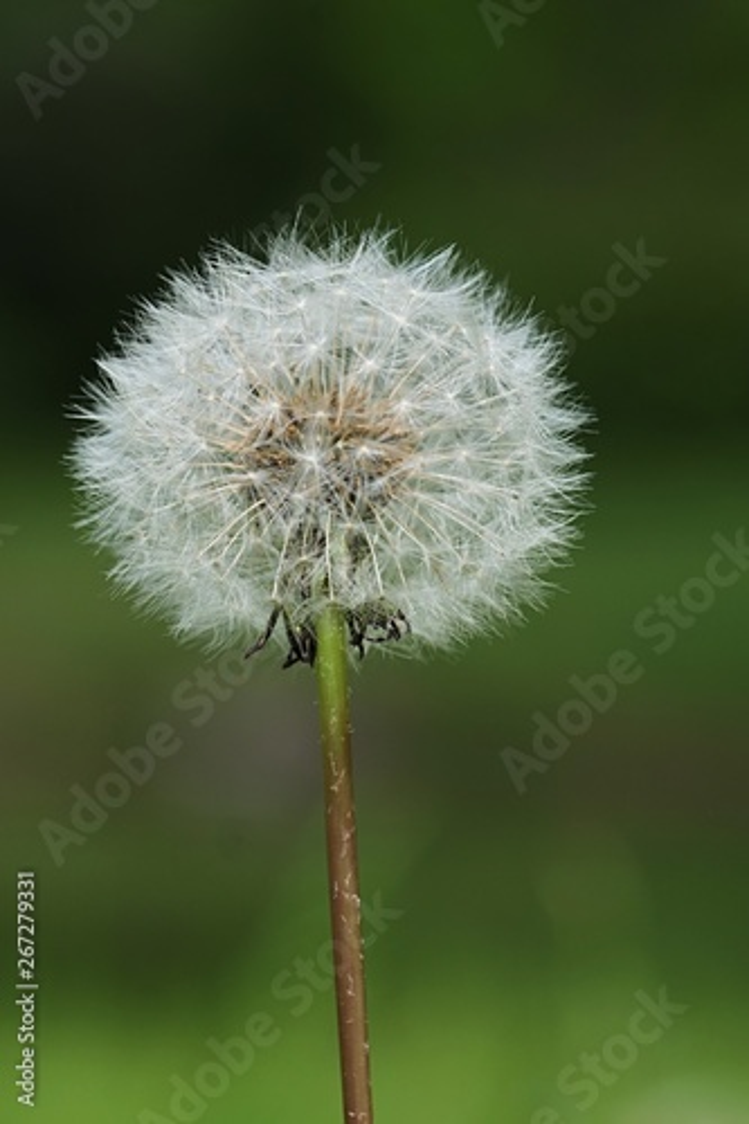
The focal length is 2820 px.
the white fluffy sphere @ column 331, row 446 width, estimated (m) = 0.04
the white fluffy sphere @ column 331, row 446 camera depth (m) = 0.24
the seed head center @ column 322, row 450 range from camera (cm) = 24
